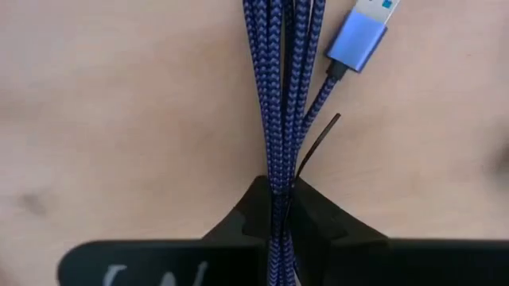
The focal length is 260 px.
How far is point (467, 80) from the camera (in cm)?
10.4
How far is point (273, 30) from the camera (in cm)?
8.3
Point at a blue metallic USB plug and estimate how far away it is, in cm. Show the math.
Location: (362, 35)
Edge pixels: (346, 18), (381, 39)
Apparent size = sqrt((381 - 346)^2 + (39 - 18)^2) = 41 px
Physical size: about 1.5 cm
Distance = focal length * physical size / apparent size = 260 * 1.5 / 41 = 9.5 cm
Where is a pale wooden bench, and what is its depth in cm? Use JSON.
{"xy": [118, 119], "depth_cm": 10.5}
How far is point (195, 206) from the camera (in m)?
0.119
